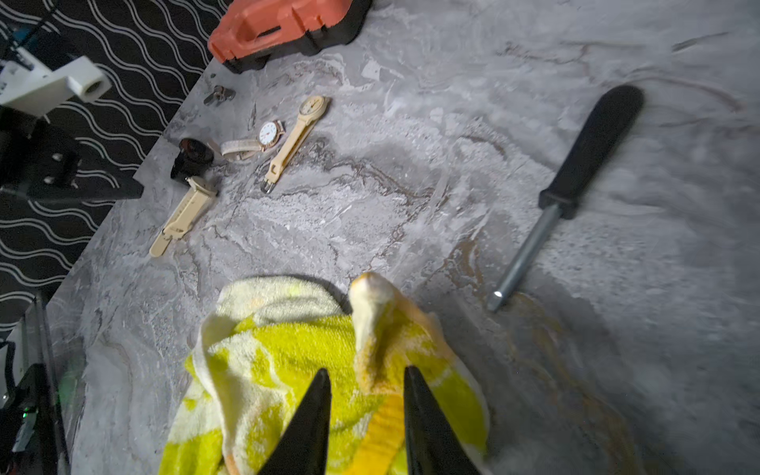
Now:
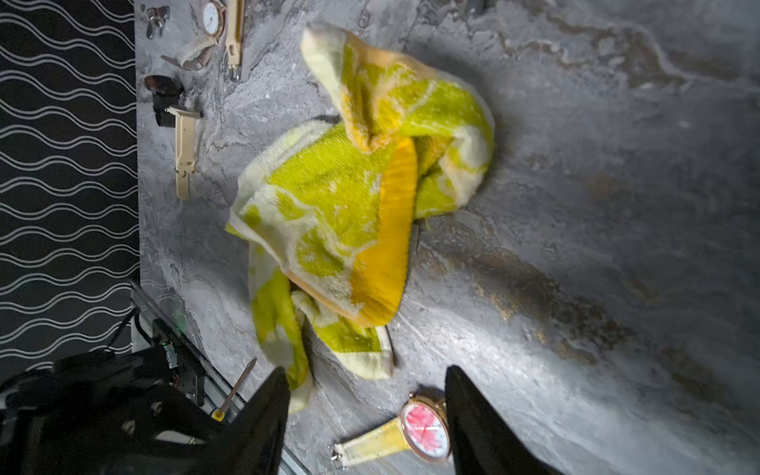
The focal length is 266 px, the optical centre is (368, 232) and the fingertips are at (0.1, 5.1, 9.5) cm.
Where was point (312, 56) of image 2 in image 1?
[360, 300]
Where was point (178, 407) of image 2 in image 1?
out of view
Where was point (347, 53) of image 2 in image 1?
[388, 305]
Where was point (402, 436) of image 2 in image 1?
out of view
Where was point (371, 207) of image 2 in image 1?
[349, 447]
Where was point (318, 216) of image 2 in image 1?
[288, 398]
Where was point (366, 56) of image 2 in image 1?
[397, 308]
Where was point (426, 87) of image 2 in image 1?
[442, 370]
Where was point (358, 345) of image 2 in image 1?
out of view
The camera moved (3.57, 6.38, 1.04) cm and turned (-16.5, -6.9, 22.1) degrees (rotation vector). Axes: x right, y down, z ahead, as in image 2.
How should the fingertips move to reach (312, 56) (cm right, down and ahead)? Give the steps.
Match in image 1: (360, 300)
Lens distortion: small, but non-square pixels can throw off triangulation
Depth by eye ≈ 11.6 cm
Right of the camera ≈ -2.4 cm
Down from the camera ≈ -7.2 cm
Offset = (right, down, depth) - fingertips = (-2.4, -7.2, 11.6) - (0.1, 5.1, 9.5) = (-2.5, -12.3, 2.1) cm
If I closed now, would that point be between the fingertips? no
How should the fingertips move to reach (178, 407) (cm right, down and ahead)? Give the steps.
Match in image 1: out of view, so can't triangulate
Depth by eye ≈ 17.0 cm
Right of the camera ≈ -12.1 cm
Down from the camera ≈ 10.4 cm
Offset = (right, down, depth) - fingertips = (-12.1, 10.4, 17.0) - (0.1, 5.1, 9.5) = (-12.2, 5.3, 7.5) cm
If I closed now, would that point be between the fingertips? no
